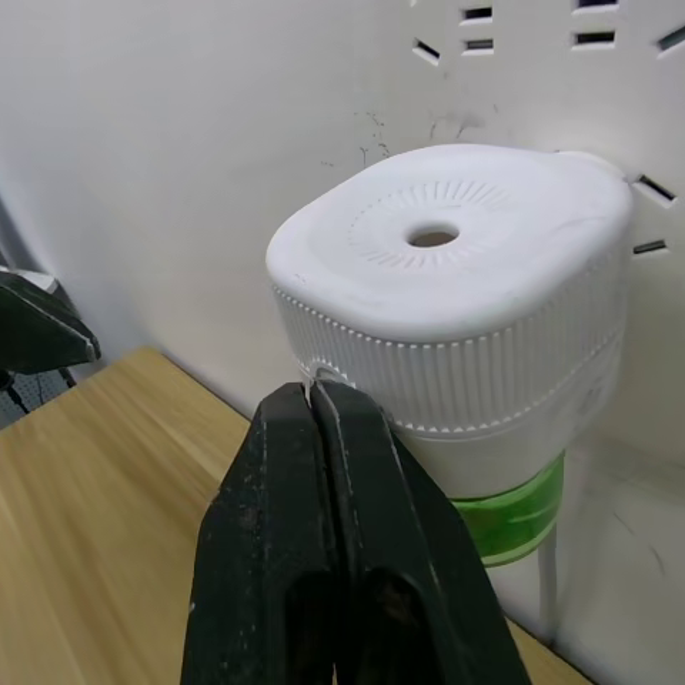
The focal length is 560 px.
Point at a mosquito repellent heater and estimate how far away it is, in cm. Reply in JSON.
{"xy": [451, 284], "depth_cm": 7.8}
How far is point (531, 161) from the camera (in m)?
0.10
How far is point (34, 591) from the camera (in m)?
0.37
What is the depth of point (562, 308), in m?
0.08
